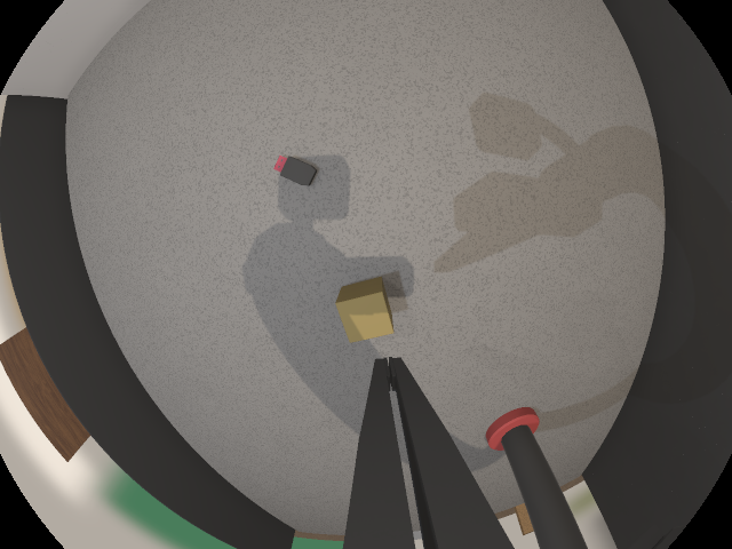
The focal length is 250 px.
- In this picture, how far from the camera is the point at x=285, y=278? [millimetres]
- 246 mm or so.
- Relative to the camera, is the point at x=536, y=365 nearer than the plug at x=295, y=170? (Y/N)
- N
- I'd like to know which is nearer the camera: the point at x=431, y=39 or the point at x=548, y=244.
- The point at x=431, y=39, by the look of it.
